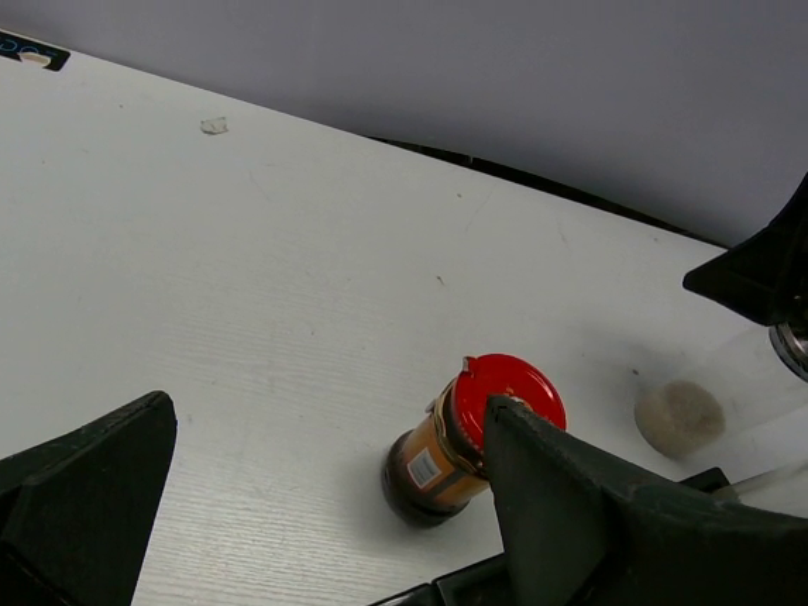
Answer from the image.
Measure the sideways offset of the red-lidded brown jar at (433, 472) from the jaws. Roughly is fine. right: 6 centimeters
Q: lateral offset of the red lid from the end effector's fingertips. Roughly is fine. right: 8 centimeters
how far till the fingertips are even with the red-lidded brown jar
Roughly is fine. about 7 centimeters
